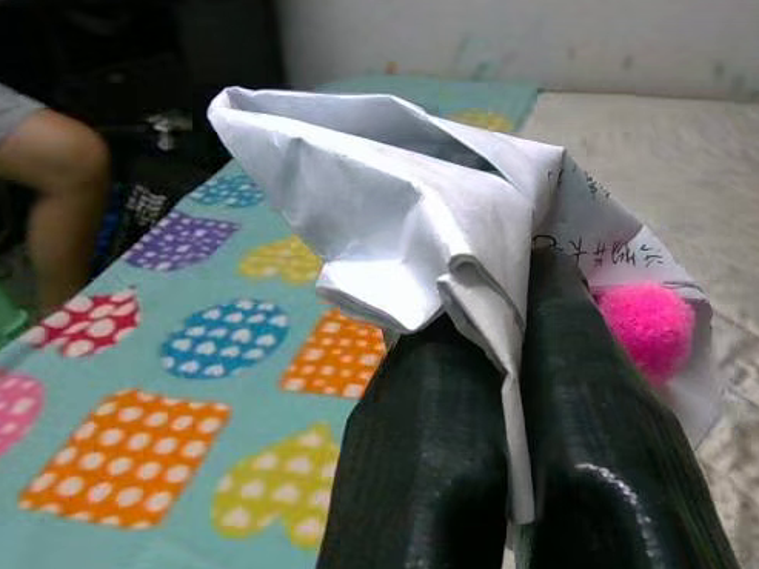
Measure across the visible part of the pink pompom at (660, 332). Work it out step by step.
True span ≈ 1.6 cm
Endpoints: (626, 285), (683, 363)
Span in pixels = √((683 - 626)² + (363 - 285)²) = 97 px
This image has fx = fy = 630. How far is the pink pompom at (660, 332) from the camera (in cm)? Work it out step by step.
Distance = focal length × true span / span in pixels = 630 × 1.6 / 97 = 10.4 cm
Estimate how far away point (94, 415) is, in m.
0.577
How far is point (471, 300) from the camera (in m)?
0.064
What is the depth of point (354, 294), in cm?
7.6
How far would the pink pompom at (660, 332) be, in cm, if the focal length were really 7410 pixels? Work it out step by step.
Distance = focal length × true span / span in pixels = 7410 × 1.6 / 97 = 122.2 cm
